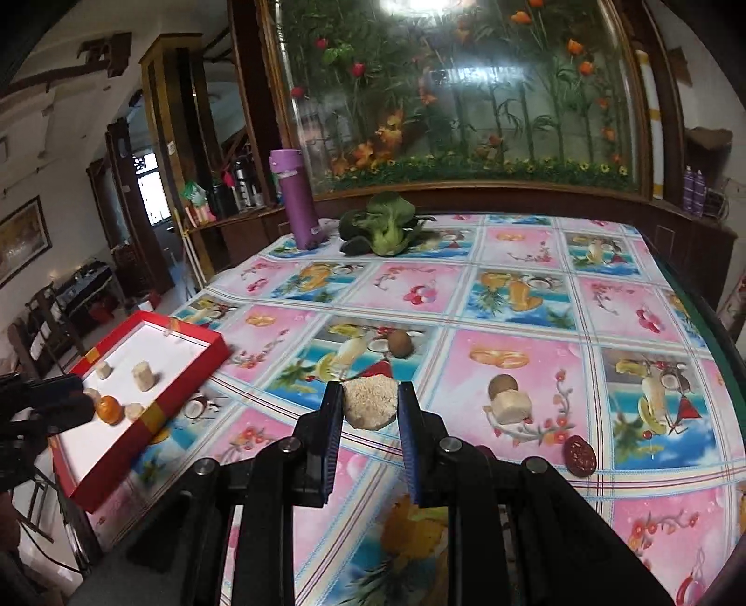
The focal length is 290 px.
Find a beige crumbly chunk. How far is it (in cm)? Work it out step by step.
Location: (369, 396)
Opposite edges: (369, 376), (372, 429)
Span in pixels = √((372 - 369)² + (429 - 376)²) = 53 px
True span ≈ 2.3 cm
Distance = focal length · true span / span in pixels = 290 · 2.3 / 53 = 12.6 cm
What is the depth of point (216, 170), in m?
1.837
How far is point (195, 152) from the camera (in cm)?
165.2
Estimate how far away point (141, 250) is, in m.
2.696
